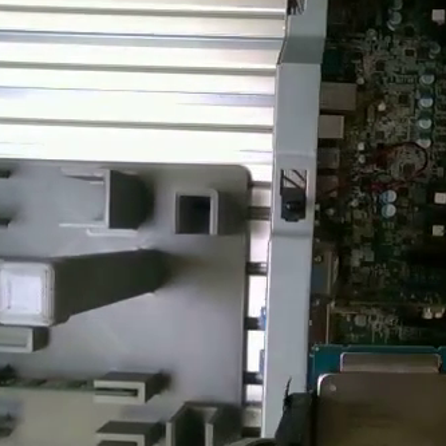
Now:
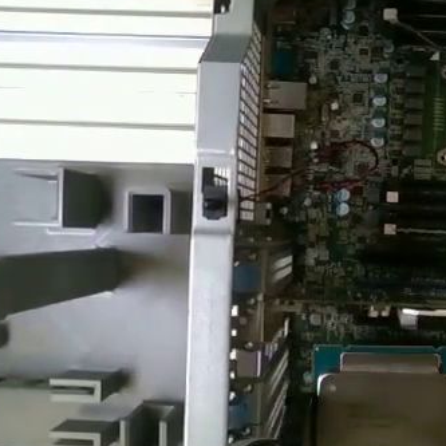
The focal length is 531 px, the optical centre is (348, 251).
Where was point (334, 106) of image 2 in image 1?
[381, 107]
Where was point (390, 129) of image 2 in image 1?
[435, 130]
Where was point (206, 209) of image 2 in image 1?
[287, 211]
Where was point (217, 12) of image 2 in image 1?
[290, 13]
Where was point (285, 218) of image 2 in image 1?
[331, 220]
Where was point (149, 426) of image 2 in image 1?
[193, 428]
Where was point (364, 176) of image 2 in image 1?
[411, 177]
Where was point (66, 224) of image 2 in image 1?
[112, 225]
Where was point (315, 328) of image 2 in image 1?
[360, 330]
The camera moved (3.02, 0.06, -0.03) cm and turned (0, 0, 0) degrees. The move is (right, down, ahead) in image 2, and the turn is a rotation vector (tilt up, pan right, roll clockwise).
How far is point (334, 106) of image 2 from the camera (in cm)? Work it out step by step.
Match in image 1: (381, 107)
Lens distortion: small
Without the rotation = (381, 107) rotated by (0, 0, 0) degrees = (381, 107)
Disparity in x = 381 − 334 = 47 px
Pixels from centre = 381 − 348 = 33 px
Depth = (focal length × move right − pixels from centre × move ahead) ÷ disparity = (531 × 3.02 − 33 × (-0.03)) ÷ 47 = (1603.62 − (-0.99)) ÷ 47 = 1604.61 ÷ 47 = 34.1 cm
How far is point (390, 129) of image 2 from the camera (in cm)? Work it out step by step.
Match in image 1: (435, 130)
Lens distortion: small
Without the rotation = (435, 130) rotated by (0, 0, 0) degrees = (435, 130)
Disparity in x = 435 − 390 = 45 px
Pixels from centre = 435 − 348 = 87 px
Depth = (focal length × move right − pixels from centre × move ahead) ÷ disparity = (531 × 3.02 − 87 × (-0.03)) ÷ 45 = (1603.62 − (-2.61)) ÷ 45 = 1606.23 ÷ 45 = 35.7 cm
